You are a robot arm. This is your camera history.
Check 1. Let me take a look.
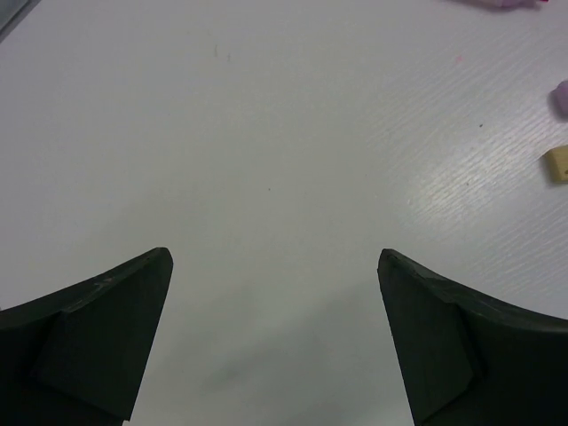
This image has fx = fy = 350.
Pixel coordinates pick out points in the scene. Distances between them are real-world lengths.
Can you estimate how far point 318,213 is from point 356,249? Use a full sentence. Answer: The straight-line distance between point 356,249 and point 318,213 is 41mm.
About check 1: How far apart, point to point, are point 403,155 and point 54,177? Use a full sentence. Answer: The Euclidean distance from point 403,155 to point 54,177 measures 350mm.
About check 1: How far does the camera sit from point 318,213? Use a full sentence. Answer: In camera coordinates, point 318,213 has a depth of 272mm.
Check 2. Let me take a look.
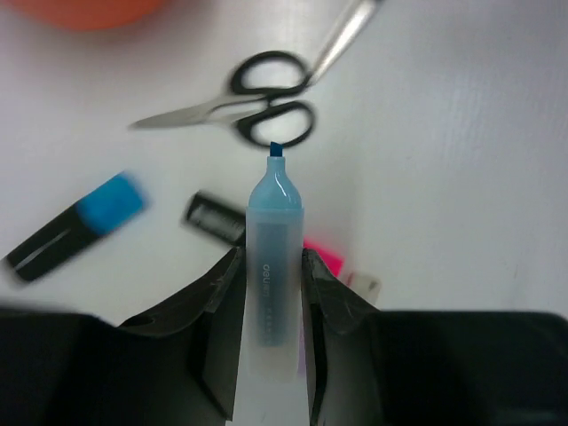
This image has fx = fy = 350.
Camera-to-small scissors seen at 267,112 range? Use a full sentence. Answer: The small scissors seen at 267,112 have a depth from the camera of 215mm.
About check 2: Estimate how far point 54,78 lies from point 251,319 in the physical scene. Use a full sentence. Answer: Measured point to point, point 251,319 and point 54,78 are 196mm apart.
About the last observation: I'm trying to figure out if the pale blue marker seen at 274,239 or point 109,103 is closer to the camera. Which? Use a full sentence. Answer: Between the pale blue marker seen at 274,239 and point 109,103, the one that comes first in depth is the pale blue marker seen at 274,239.
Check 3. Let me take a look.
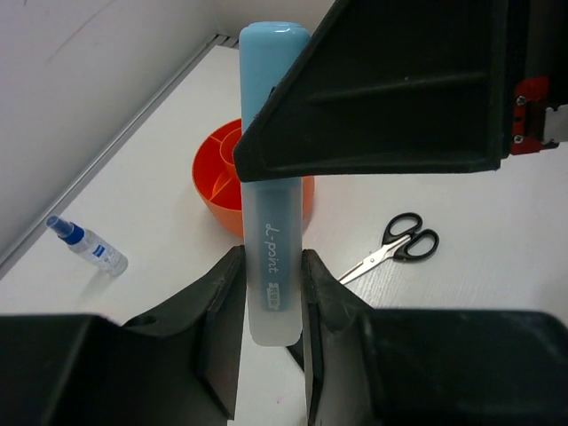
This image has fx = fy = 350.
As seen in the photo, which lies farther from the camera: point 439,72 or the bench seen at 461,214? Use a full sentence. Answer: As for point 439,72 and the bench seen at 461,214, the farther away is the bench seen at 461,214.
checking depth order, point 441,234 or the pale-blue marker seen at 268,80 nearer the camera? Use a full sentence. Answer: Between point 441,234 and the pale-blue marker seen at 268,80, the one closer to the camera is the pale-blue marker seen at 268,80.
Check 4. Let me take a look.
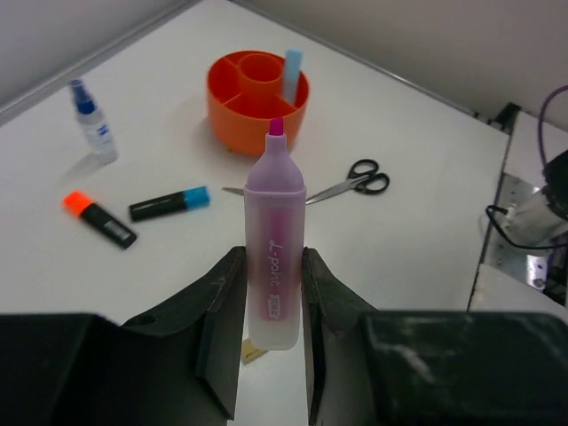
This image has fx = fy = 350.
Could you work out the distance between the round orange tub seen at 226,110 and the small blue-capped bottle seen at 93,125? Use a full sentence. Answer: Measured point to point, the round orange tub seen at 226,110 and the small blue-capped bottle seen at 93,125 are 167mm apart.
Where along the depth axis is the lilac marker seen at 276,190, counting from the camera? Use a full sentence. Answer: Relative to the camera, the lilac marker seen at 276,190 sits at a depth of 125mm.
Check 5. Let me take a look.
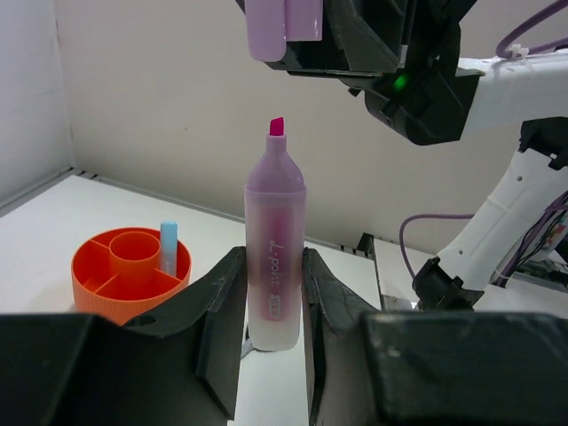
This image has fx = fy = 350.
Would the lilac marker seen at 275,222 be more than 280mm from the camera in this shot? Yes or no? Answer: no
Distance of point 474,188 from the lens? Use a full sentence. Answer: The camera sees point 474,188 at a depth of 763mm.
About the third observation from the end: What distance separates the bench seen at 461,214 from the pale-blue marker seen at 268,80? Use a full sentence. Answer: Between the bench seen at 461,214 and the pale-blue marker seen at 268,80, the distance is 410mm.
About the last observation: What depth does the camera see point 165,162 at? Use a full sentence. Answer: Point 165,162 appears at a camera distance of 809mm.
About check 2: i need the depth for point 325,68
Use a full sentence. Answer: From where the picture was taken, point 325,68 is about 212mm away.
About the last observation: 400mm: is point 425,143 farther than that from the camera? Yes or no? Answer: no
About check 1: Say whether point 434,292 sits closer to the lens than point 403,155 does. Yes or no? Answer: yes
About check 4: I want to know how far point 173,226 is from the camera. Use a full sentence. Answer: The picture puts point 173,226 at a depth of 458mm.
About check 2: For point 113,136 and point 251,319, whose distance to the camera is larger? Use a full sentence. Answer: Looking at point 113,136 and point 251,319, the one further back is point 113,136.
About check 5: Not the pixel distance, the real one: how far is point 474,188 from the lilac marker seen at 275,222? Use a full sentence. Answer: A string stretched from point 474,188 to the lilac marker seen at 275,222 would measure 764mm.
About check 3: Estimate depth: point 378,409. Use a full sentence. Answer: The depth of point 378,409 is 34mm.
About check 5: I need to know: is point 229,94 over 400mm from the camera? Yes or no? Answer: yes
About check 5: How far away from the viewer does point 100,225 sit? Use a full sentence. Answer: The camera is separated from point 100,225 by 643mm.
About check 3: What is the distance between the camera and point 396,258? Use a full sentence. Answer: The camera sees point 396,258 at a depth of 427mm.
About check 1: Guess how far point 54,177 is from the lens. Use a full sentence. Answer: Relative to the camera, point 54,177 sits at a depth of 365mm.
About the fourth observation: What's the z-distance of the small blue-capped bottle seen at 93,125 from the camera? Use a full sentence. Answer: Seen from the camera, the small blue-capped bottle seen at 93,125 lies at a depth of 431mm.
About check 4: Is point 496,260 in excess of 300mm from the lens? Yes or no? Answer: yes
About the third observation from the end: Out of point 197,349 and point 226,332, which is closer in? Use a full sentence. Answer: Comparing point 197,349 with point 226,332, the nearer to the camera is point 197,349.
